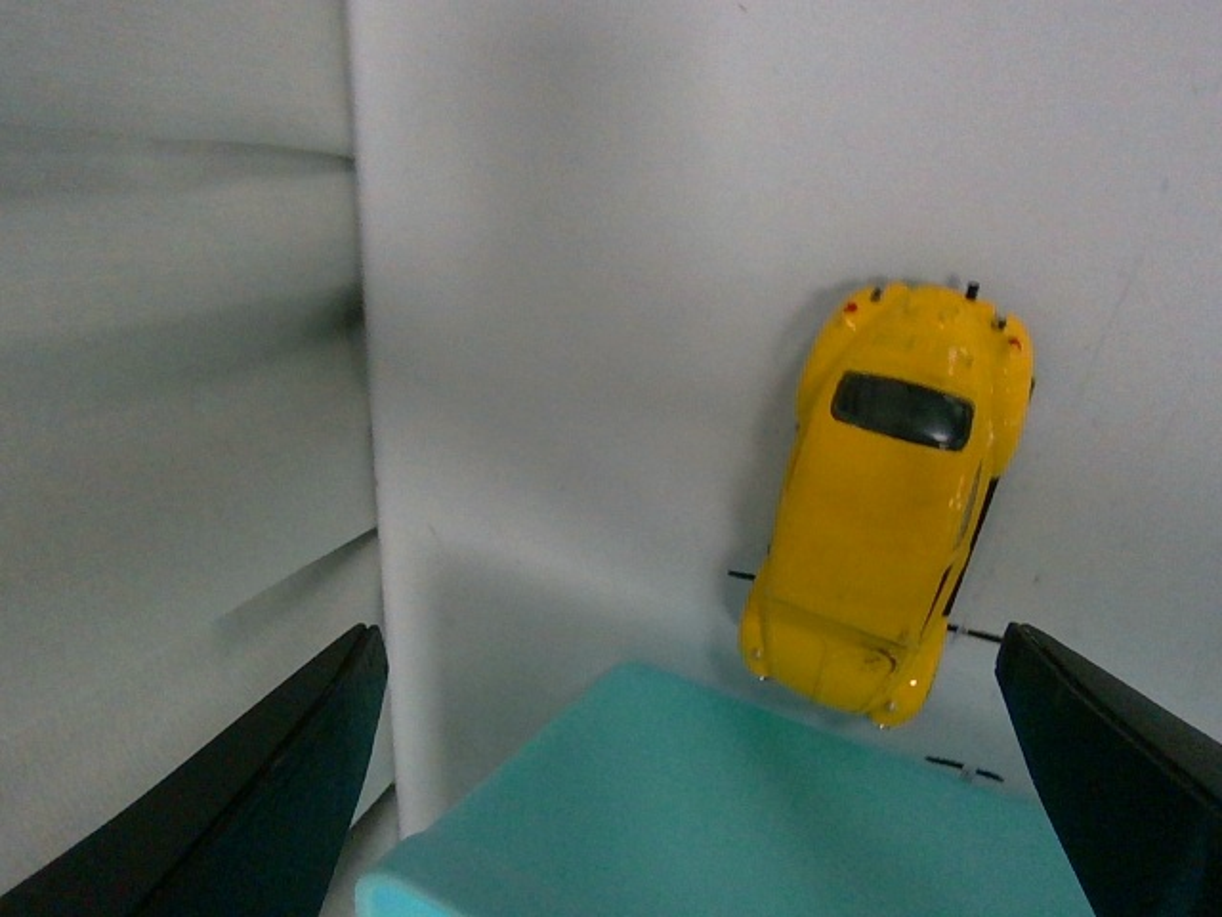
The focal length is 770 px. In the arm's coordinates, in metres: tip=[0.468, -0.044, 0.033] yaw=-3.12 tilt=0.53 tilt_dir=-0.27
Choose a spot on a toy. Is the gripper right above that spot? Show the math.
Toy: pixel (888, 493)
Going straight down, the gripper lands at: (819, 466)
Gap right in the picture ≈ 0.015 m
Gap up in the picture ≈ -0.002 m
Picture right, in the arm's axes = (cos(yaw), sin(yaw)) = (cos(-3.12), sin(-3.12)) = (-1.000, -0.022)
Picture up, in the arm's axes = (-sin(yaw), cos(yaw)) = (0.022, -1.000)
Move = gap right × picture right + gap up × picture up = 0.015 × (-1.000, -0.022) + (-0.002) × (0.022, -1.000) = (-0.015, 0.002) m
Target = tip + move = (0.468, -0.044) + (-0.015, 0.002) = (0.453, -0.042) m
Length of the move = √((-0.015)² + 0.002²) = 0.015 m
Lined up (within 0.02 m)? 0.015 < 0.02, so yes
